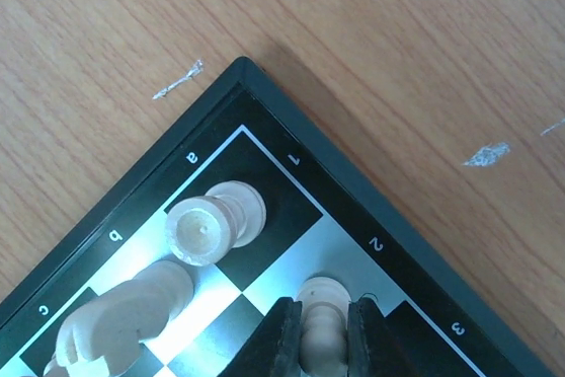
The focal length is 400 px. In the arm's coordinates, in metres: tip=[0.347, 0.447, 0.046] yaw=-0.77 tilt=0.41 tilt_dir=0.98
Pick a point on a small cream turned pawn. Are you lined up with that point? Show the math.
Small cream turned pawn: at (324, 296)
Where the gripper would land: (327, 319)
Gap right in the picture ≈ -0.002 m
Gap up in the picture ≈ 0.005 m
Picture right, in the arm's axes = (cos(yaw), sin(yaw)) = (cos(-0.77), sin(-0.77)) = (0.718, -0.696)
Picture up, in the arm's axes = (-sin(yaw), cos(yaw)) = (0.696, 0.718)
Move = gap right × picture right + gap up × picture up = -0.002 × (0.718, -0.696) + 0.005 × (0.696, 0.718) = (0.002, 0.005) m
Target = tip + move = (0.347, 0.447) + (0.002, 0.005) = (0.349, 0.452) m
Distance to move = √(0.002² + 0.005²) = 0.005 m
Lined up (within 0.02 m)? 0.005 < 0.02, so yes
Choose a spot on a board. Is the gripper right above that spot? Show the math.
Board: at (333, 227)
Where the gripper would land: (327, 319)
Gap right in the picture ≈ 0.000 m
Gap up in the picture ≈ 0.021 m
Picture right, in the arm's axes = (cos(yaw), sin(yaw)) = (cos(-0.77), sin(-0.77)) = (0.718, -0.696)
Picture up, in the arm's axes = (-sin(yaw), cos(yaw)) = (0.696, 0.718)
Move = gap right × picture right + gap up × picture up = 0.000 × (0.718, -0.696) + 0.021 × (0.696, 0.718) = (0.015, 0.015) m
Target = tip + move = (0.347, 0.447) + (0.015, 0.015) = (0.362, 0.462) m
Distance to move = √(0.015² + 0.015²) = 0.021 m
Lined up (within 0.02 m)? 0.021 ≥ 0.02, so no
